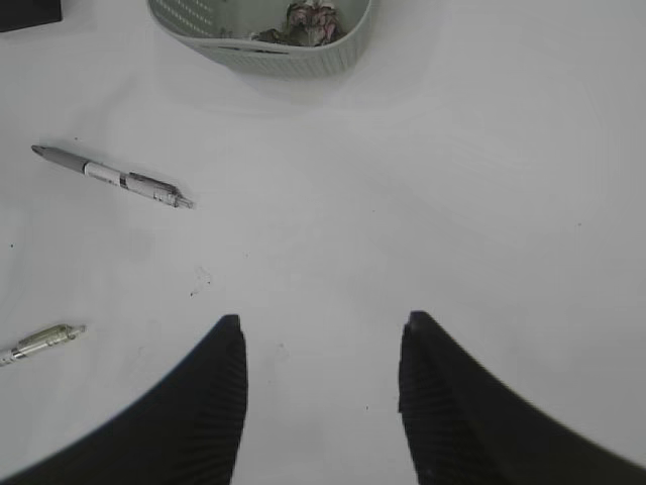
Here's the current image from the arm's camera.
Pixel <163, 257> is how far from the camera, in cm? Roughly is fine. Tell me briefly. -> Roughly 41 cm from the viewpoint.
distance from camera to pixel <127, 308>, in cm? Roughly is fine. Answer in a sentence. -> It's about 42 cm away.
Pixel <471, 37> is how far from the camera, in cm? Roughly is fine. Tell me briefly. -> 38 cm.
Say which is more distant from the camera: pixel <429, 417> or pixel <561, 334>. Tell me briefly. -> Pixel <561, 334>.
